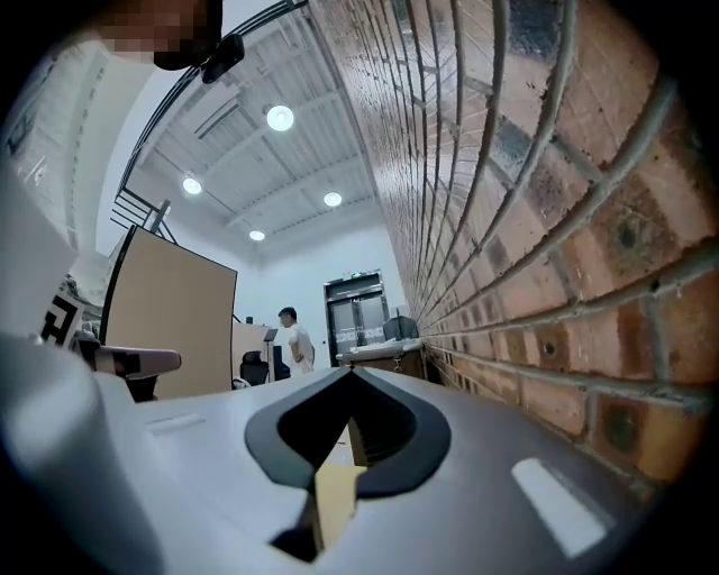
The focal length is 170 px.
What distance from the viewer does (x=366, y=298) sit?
4.89 meters

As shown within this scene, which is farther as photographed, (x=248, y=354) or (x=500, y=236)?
(x=248, y=354)

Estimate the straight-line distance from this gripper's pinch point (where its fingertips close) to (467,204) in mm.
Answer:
276

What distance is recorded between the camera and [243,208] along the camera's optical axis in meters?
4.85

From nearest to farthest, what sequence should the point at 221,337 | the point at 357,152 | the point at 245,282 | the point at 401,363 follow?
1. the point at 401,363
2. the point at 221,337
3. the point at 357,152
4. the point at 245,282

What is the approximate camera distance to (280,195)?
15.054 feet

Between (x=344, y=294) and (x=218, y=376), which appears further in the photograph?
(x=344, y=294)

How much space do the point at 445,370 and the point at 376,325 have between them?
13.211 ft

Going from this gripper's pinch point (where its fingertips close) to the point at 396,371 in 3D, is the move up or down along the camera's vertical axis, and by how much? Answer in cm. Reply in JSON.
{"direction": "down", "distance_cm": 31.2}

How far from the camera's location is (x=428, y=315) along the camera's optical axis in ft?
2.98

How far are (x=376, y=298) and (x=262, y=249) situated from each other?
16.680 ft

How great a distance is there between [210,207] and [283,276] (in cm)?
354.6

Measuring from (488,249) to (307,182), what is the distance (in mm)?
5395

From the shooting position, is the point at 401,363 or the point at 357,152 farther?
the point at 357,152

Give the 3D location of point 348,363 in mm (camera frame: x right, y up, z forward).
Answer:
(-38, -356, 726)

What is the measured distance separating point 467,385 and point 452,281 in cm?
29.3

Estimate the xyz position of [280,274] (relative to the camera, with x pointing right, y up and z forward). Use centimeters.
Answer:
(-278.0, 37.3, 580.2)

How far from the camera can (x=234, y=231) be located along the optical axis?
5.28 meters

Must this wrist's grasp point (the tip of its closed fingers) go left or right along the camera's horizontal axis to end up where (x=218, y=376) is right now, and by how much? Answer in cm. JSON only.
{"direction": "left", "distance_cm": 99.3}

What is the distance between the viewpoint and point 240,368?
1837 millimetres

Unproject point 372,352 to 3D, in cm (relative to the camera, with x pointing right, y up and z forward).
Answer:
(6.7, -29.7, 71.6)

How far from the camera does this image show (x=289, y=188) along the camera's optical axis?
14.681 feet

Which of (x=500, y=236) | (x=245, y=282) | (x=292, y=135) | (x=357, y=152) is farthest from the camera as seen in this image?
(x=245, y=282)

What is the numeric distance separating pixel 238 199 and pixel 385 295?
5564mm

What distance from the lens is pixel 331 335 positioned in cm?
483.2

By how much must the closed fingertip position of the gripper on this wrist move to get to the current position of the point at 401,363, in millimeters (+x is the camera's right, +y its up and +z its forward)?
(195, -280, 561)

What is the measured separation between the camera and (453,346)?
19.32 inches
